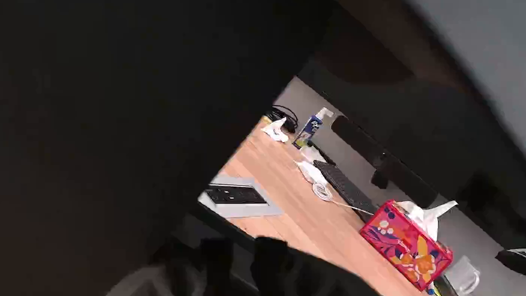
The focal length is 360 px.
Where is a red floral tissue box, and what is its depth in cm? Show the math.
Location: (390, 230)
Edges: (375, 214), (439, 274)
Span in the image = √((439 − 375)² + (274 − 214)²) = 88 px
Real span ≈ 22.8 cm
Depth = focal length × real span ÷ span in the image = 360 × 22.8 ÷ 88 = 93.3 cm
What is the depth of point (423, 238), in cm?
94.3
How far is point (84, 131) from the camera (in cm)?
8.8
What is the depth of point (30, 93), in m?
0.084
